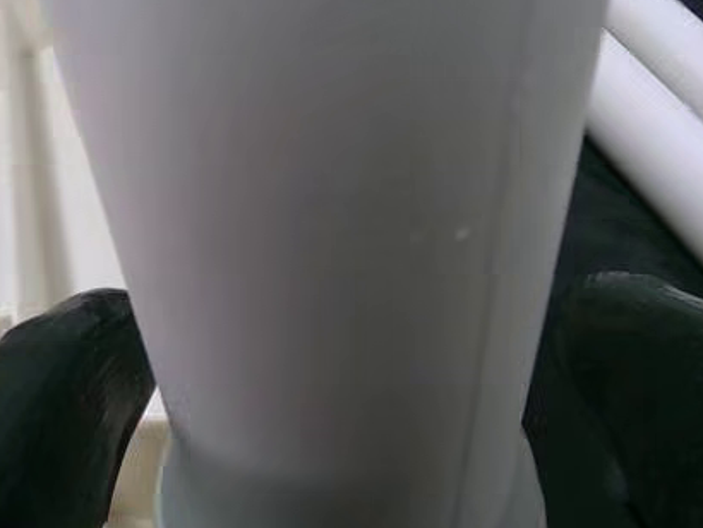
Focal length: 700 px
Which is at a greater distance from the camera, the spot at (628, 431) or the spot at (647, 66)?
the spot at (647, 66)
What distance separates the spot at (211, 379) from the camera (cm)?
6.0 cm
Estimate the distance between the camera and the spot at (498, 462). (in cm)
7.0 cm
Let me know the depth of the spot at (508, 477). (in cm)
7.5 cm
